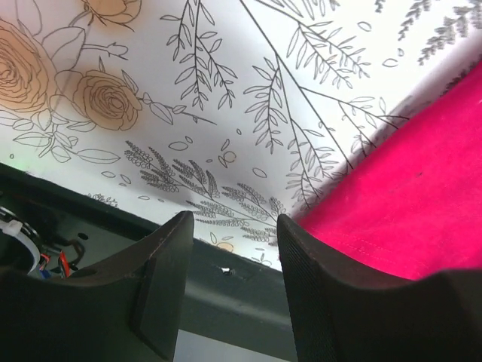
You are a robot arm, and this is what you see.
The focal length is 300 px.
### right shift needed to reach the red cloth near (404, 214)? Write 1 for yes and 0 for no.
1

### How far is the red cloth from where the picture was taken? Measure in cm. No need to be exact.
14

